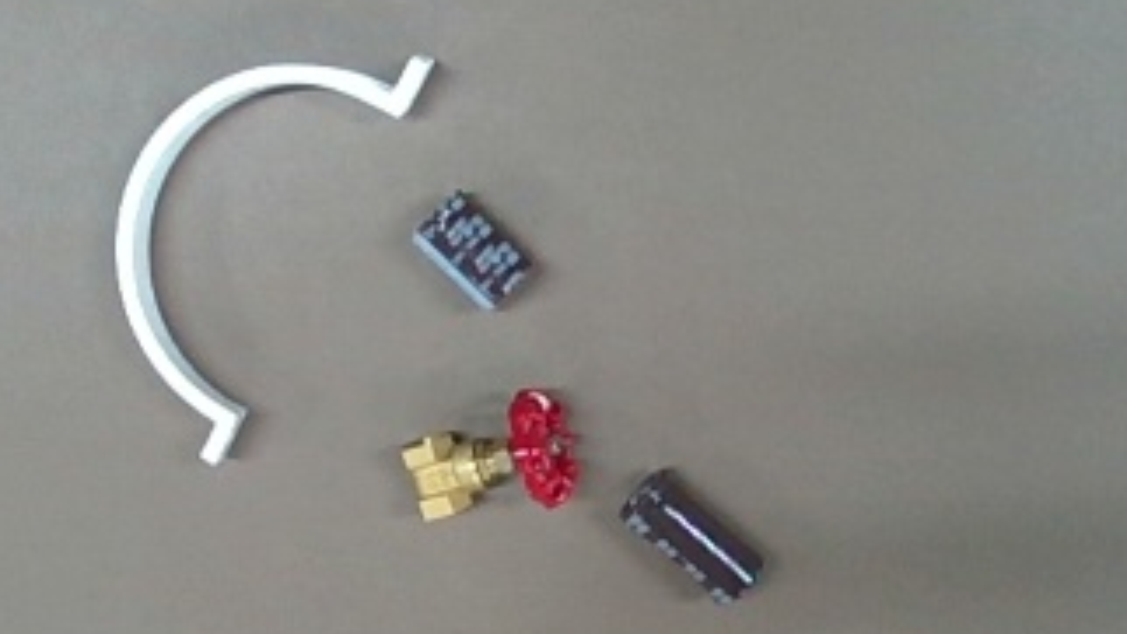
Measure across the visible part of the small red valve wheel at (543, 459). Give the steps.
Physical size ≈ 5.1 cm
Opposite edges: (530, 389), (553, 505)
Apparent size = sqrt((553 - 530)^2 + (505 - 389)^2) = 118 px
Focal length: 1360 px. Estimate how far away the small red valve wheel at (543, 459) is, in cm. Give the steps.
Depth = focal length * physical size / apparent size = 1360 * 5.1 / 118 = 58.8 cm
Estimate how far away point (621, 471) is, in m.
0.615
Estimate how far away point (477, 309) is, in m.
0.606
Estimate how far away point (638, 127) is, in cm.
58.4
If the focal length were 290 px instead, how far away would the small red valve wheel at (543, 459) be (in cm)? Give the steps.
Depth = focal length * physical size / apparent size = 290 * 5.1 / 118 = 12.5 cm
